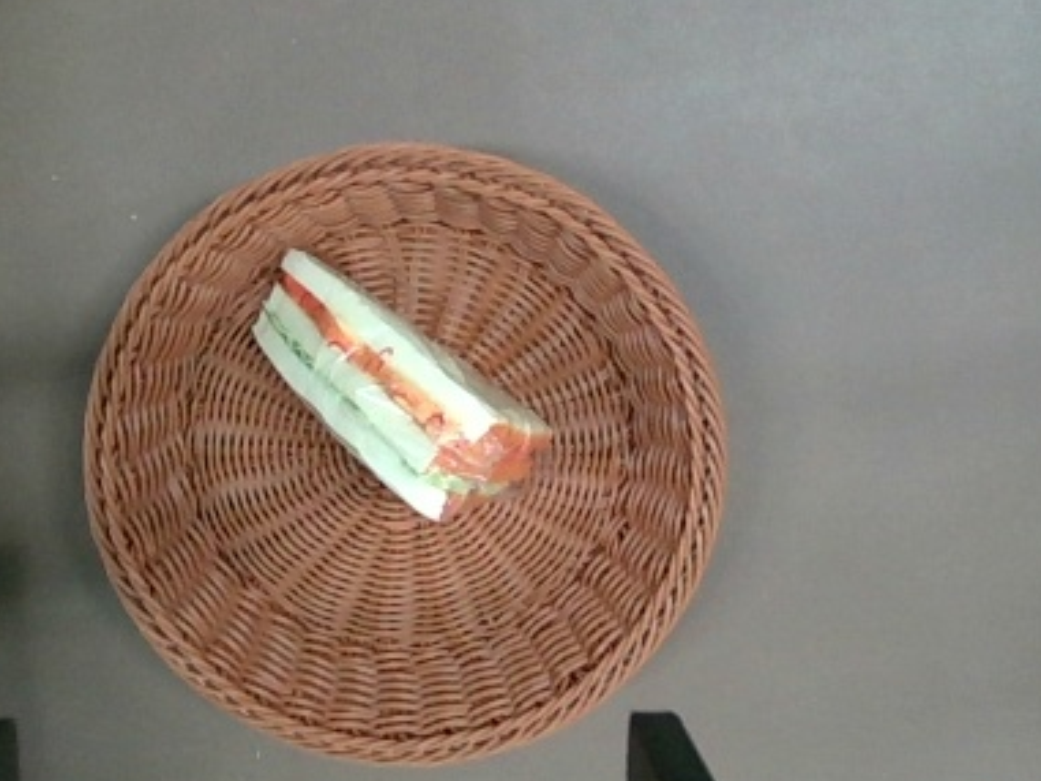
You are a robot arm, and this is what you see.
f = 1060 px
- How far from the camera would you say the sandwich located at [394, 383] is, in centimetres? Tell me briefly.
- The distance from the camera to the sandwich located at [394, 383] is 42.5 centimetres.
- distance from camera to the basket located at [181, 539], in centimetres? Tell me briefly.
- The z-distance from the camera to the basket located at [181, 539] is 51.4 centimetres.
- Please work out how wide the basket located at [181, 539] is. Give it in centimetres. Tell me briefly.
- The width of the basket located at [181, 539] is 29.1 centimetres.
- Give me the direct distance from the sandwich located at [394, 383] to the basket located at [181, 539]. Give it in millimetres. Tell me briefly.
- From the sandwich located at [394, 383] to the basket located at [181, 539] it is 164 millimetres.
